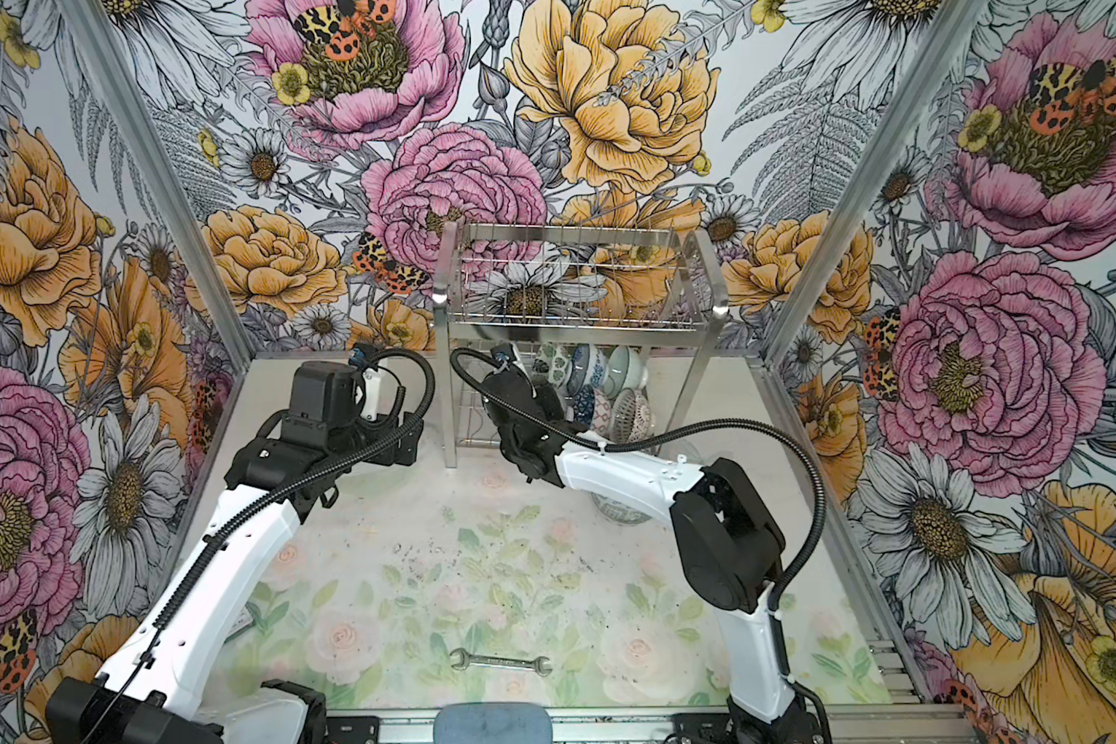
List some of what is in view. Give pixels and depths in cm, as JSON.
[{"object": "mint green glazed bowl", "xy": [625, 369], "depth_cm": 105.2}, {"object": "blue floral porcelain bowl", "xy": [598, 361], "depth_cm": 105.4}, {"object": "blue grey oval sponge", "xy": [460, 731], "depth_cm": 74.5}, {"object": "aluminium front rail", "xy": [869, 743], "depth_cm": 78.3}, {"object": "steel open-end wrench", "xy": [466, 658], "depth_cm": 82.2}]
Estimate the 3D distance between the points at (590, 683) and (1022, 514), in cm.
60.5
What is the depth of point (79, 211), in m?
0.76
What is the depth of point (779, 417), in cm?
115.8
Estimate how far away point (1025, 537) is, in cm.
70.2
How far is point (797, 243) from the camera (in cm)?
107.5
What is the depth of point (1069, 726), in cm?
65.6
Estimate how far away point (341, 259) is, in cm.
108.1
